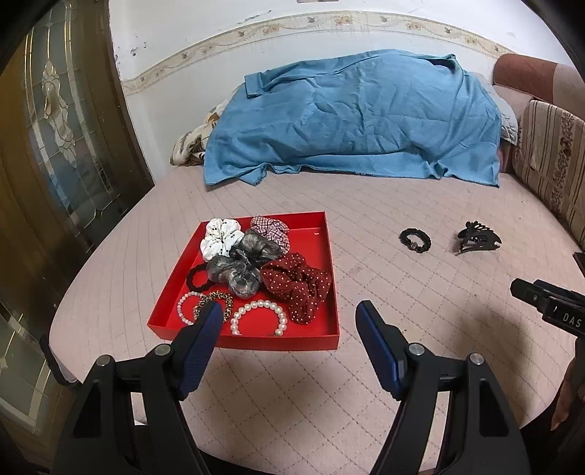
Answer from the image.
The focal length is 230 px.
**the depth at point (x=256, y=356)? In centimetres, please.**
23.1 centimetres

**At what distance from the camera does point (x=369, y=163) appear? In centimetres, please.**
56.0 centimetres

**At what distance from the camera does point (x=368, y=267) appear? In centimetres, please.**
31.7 centimetres

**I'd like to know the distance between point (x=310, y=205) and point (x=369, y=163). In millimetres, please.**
240 millimetres

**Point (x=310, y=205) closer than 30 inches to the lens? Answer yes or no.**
yes

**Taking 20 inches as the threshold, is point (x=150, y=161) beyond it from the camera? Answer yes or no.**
yes

